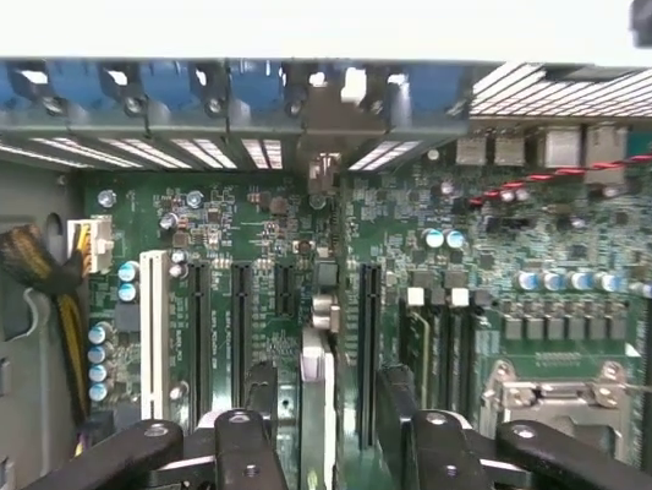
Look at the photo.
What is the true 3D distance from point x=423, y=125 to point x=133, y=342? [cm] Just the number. 17.4
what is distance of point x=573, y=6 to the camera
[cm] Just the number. 8.4
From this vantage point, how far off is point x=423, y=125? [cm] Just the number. 12.5
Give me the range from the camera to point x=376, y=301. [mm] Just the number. 232
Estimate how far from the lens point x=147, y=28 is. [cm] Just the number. 7.7
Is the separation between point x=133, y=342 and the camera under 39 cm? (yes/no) Yes.
